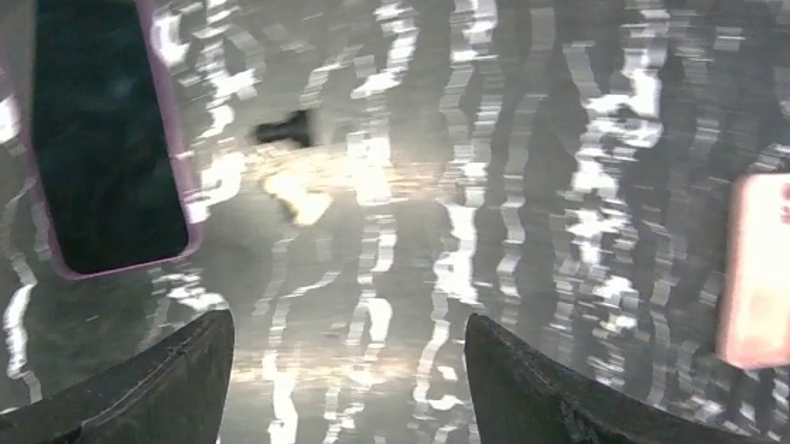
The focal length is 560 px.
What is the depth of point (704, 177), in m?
0.41
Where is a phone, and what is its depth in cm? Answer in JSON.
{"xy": [89, 77], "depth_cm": 27.5}
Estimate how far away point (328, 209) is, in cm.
32.3
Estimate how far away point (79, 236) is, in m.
0.28
